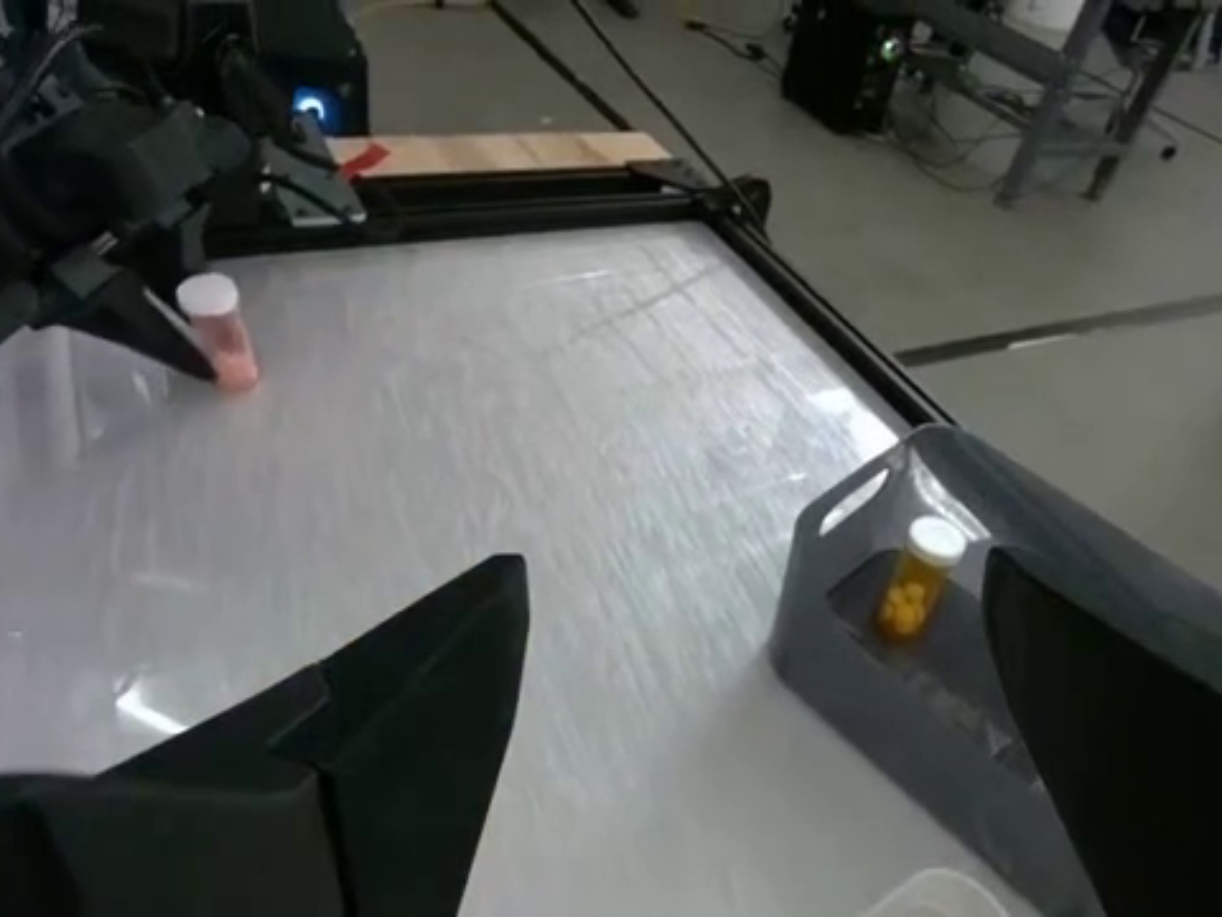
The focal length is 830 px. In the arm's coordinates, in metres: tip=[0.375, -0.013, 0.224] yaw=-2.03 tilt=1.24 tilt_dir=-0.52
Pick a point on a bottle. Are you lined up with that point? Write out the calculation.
Bottle: at (210, 296)
Spot straight below the gripper: below the picture
Offset right in the picture ~ -0.237 m
Offset up in the picture ~ 0.306 m
Picture right, in the arm's axes = (cos(yaw), sin(yaw)) = (cos(-2.03), sin(-2.03)) = (-0.443, -0.896)
Picture up, in the arm's axes = (-sin(yaw), cos(yaw)) = (0.896, -0.443)
Move = offset right * picture right + offset up * picture up = -0.237 * (-0.443, -0.896) + 0.306 * (0.896, -0.443) = (0.379, 0.077) m
New position = tip + move = (0.375, -0.013) + (0.379, 0.077) = (0.754, 0.064) m
Length of the move = sqrt(0.379**2 + 0.077**2) = 0.387 m
Lined up (within 0.02 m)? 0.387 >= 0.02, so no
